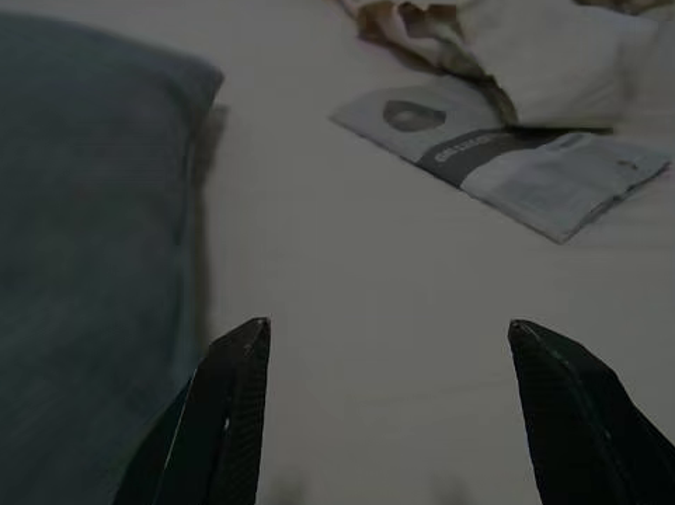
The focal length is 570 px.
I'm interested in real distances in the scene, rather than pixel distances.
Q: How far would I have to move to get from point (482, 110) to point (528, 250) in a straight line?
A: 7.0 inches
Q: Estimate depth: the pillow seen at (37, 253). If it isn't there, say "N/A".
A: 7.4 inches
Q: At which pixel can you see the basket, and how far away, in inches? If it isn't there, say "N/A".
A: N/A
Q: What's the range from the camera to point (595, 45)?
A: 17.3 inches
